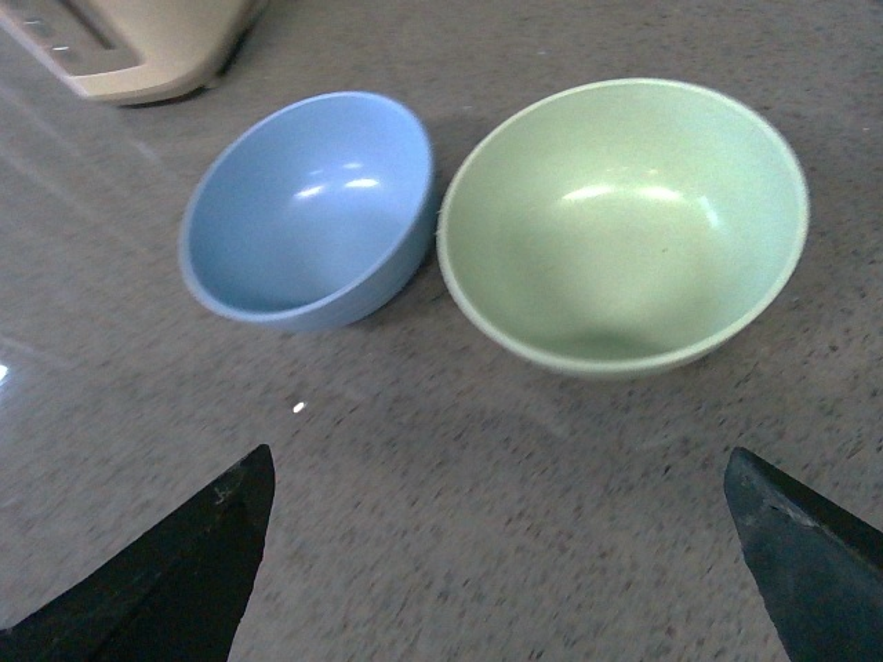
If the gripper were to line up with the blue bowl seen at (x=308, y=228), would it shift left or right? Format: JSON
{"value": "left"}

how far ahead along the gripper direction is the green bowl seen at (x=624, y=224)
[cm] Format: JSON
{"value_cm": 18.0}

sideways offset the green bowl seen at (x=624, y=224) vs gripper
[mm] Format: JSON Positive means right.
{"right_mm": 79}

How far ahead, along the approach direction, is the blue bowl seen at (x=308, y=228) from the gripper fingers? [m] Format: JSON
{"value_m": 0.229}

